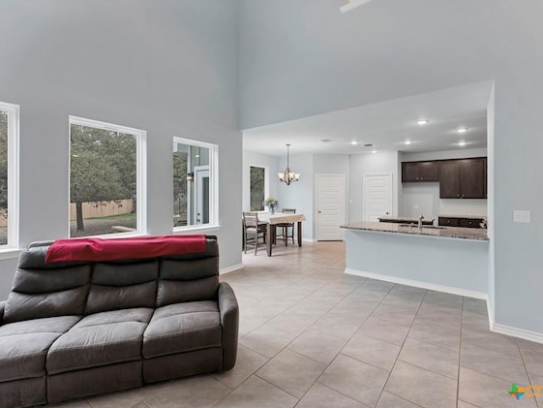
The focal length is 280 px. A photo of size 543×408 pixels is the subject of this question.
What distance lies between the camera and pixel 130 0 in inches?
148

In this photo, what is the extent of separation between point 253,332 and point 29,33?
12.5ft

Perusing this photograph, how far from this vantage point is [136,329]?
204 cm

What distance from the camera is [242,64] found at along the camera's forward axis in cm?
522

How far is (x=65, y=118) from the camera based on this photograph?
3.24 metres

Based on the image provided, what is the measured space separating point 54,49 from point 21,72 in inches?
17.3

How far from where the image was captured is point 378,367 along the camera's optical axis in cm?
219

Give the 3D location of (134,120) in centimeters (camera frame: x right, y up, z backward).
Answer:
(-185, 112, -386)

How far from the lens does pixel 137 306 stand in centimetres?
253

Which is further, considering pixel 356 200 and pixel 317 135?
pixel 356 200

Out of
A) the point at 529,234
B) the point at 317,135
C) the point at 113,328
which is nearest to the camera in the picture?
the point at 113,328

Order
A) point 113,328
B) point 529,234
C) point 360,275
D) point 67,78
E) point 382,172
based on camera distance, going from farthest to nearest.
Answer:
point 382,172
point 360,275
point 67,78
point 529,234
point 113,328

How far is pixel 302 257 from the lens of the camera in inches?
245

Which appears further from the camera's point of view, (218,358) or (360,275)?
(360,275)

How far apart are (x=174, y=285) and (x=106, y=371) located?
865 millimetres

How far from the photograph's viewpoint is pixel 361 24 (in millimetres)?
3747

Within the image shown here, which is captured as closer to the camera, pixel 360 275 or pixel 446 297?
pixel 446 297

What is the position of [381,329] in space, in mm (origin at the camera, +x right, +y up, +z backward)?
(1136, -1281, -2841)

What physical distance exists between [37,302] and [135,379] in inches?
43.0

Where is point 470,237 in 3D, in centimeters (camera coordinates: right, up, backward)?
(251, -43, -345)

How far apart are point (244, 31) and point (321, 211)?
5.09 m

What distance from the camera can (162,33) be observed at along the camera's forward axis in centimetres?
412

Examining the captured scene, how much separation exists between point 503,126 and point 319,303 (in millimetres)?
2774
